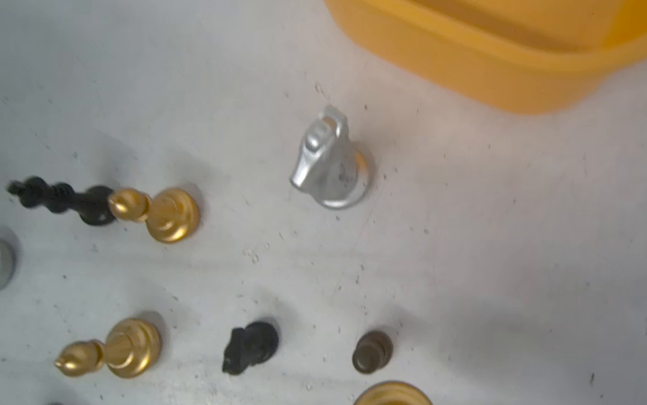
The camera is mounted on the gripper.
Which of the little brown pawn at <372, 351> and the point at <549, 37> is at the greater distance from the camera? Tell me briefly.
The more distant is the point at <549, 37>.

From this vantage point, how far off is the point at <612, 276> (inches)? Roughly is fine. Tell me briefly.
Looks like 6 inches.

For the point at <543, 383> and the point at <49, 385>, which is farther from the camera? Tell me briefly.
The point at <49, 385>, by depth.

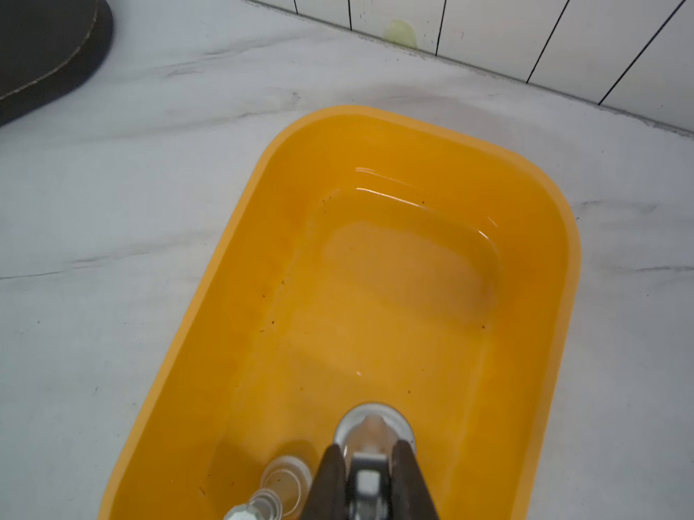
Which of the point at <48, 203> and the point at <76, 370> is at the greater distance from the camera? Tell me briefly.
The more distant is the point at <48, 203>.

From this vantage point, how far off is the point at <38, 61> (inches)? Roughly is fine. Tell me briefly.
Looks like 11 inches.

